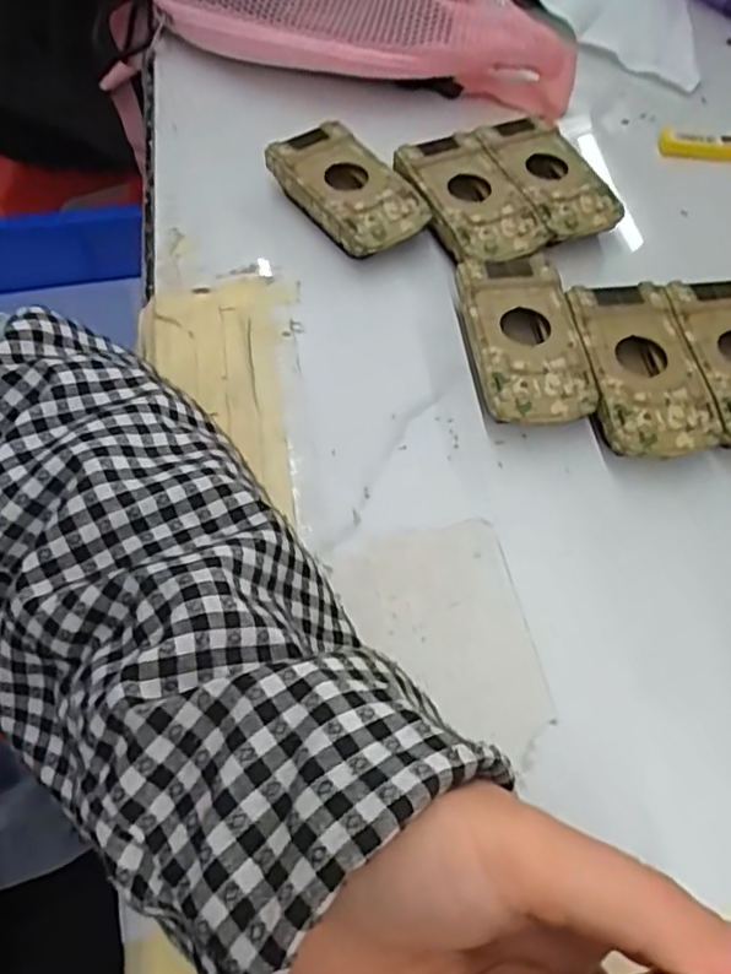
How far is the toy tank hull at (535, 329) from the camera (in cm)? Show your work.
Opposite edges: (502, 264), (548, 424)
True size ≈ 8.2 cm
Size in pixels = sqrt((548 - 502)^2 + (424 - 264)^2) = 166 px
Focal length ≈ 730 px
Distance = focal length * true size / size in pixels = 730 * 8.2 / 166 = 36.1 cm
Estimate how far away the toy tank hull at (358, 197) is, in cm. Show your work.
Opposite edges: (293, 136), (400, 243)
True size ≈ 8.5 cm
Size in pixels = sqrt((400 - 293)^2 + (243 - 136)^2) = 151 px
Distance = focal length * true size / size in pixels = 730 * 8.5 / 151 = 41.1 cm
